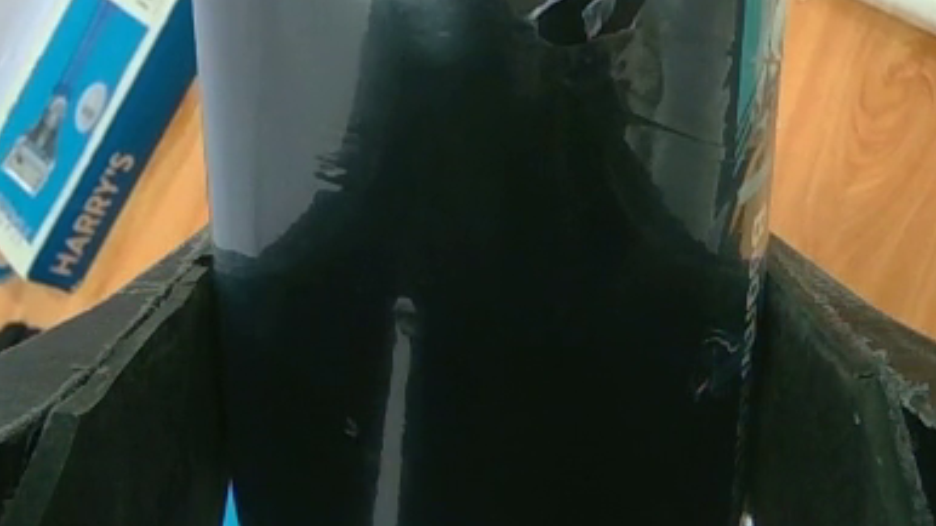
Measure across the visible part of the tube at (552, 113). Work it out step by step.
Real span ~ 5.8 cm
Edges: (204, 113), (772, 113)
Apparent span = 772 - 204 = 568 px
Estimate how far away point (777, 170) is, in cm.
36.6
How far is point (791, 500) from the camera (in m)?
0.120
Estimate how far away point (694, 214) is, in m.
0.101
